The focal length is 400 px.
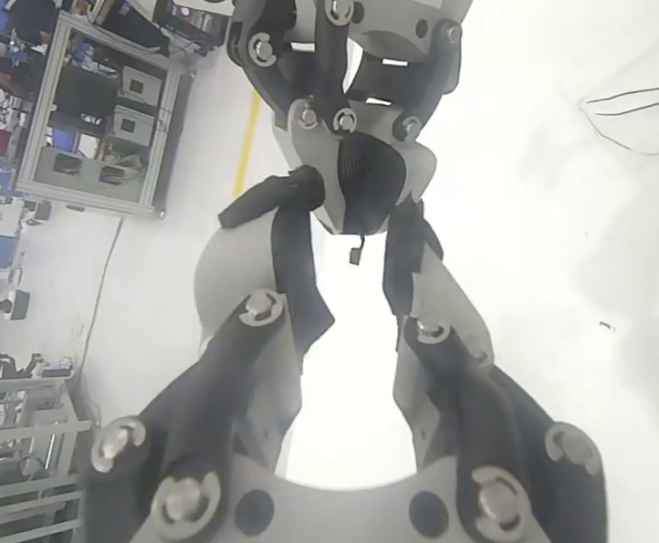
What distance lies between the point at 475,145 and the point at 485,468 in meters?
0.43

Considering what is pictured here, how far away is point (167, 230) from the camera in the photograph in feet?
9.98

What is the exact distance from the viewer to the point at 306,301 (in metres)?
0.12

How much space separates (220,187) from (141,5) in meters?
1.45

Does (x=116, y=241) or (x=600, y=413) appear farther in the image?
(x=116, y=241)

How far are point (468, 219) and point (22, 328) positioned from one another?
243.11 inches

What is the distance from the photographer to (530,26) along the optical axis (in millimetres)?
395

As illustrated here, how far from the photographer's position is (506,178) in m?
0.41

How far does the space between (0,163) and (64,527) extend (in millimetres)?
2895

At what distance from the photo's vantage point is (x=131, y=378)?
3.17 metres

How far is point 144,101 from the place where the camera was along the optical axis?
2.94 metres

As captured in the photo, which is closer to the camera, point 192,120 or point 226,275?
point 226,275

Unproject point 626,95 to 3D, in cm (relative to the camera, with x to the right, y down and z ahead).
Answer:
(25.8, -15.4, 32.6)

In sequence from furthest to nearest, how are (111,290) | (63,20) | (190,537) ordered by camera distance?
(111,290) → (63,20) → (190,537)

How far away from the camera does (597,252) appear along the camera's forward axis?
0.34 metres

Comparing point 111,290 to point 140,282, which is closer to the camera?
point 140,282

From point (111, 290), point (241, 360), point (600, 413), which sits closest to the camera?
point (241, 360)

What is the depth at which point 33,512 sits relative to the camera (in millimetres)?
3587

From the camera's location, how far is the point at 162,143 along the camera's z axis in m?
3.05

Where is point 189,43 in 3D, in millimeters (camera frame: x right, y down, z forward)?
(-1018, -1683, 2833)

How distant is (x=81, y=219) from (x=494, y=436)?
5431 millimetres

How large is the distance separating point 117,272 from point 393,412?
381.3 cm

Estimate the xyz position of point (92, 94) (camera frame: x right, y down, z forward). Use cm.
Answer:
(-170.1, -129.8, 287.3)
